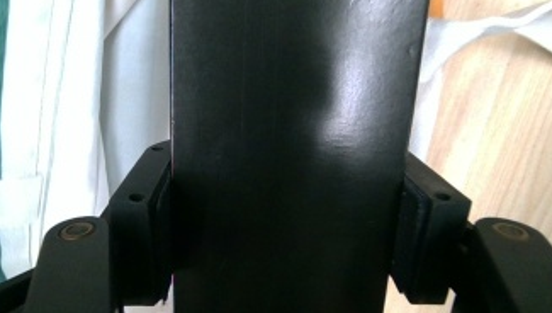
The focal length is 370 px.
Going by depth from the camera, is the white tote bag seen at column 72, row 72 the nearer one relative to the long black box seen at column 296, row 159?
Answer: No.
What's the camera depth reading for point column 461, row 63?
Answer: Approx. 20.9 centimeters.
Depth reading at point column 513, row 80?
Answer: Approx. 20.8 centimeters.
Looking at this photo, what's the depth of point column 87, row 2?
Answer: Approx. 16.5 centimeters.
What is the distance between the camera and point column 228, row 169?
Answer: Approx. 8.2 centimeters.
